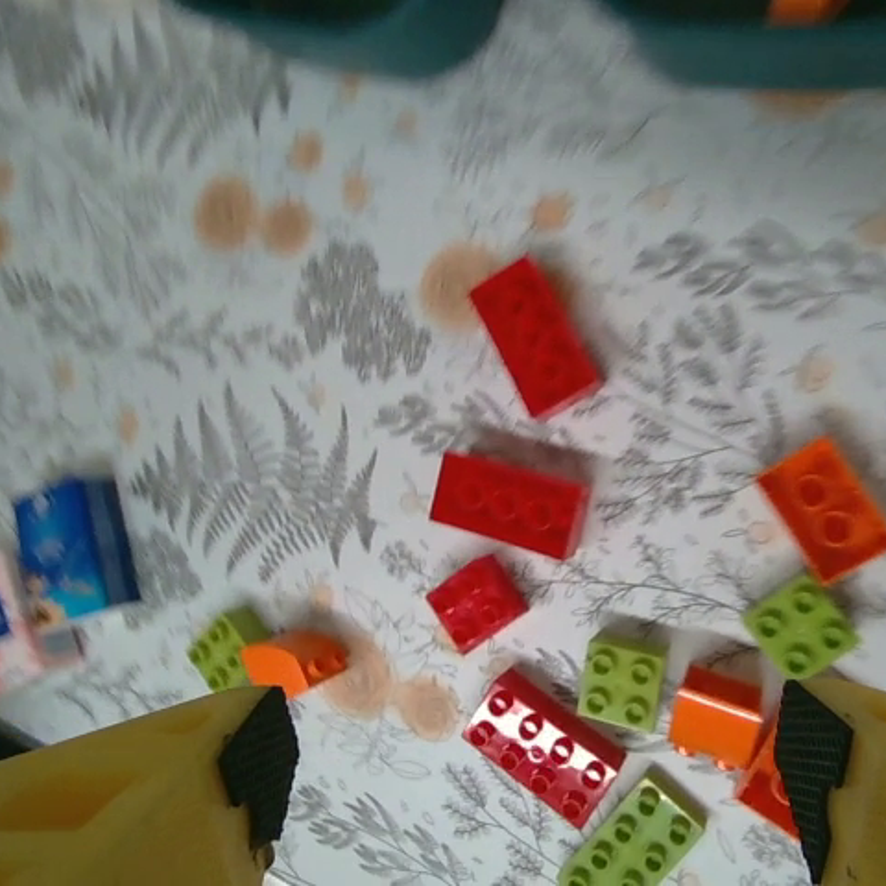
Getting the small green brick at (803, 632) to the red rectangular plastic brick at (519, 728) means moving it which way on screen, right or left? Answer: left
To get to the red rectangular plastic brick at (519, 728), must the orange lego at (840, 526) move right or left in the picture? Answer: left
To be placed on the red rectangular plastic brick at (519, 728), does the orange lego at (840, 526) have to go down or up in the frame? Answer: down
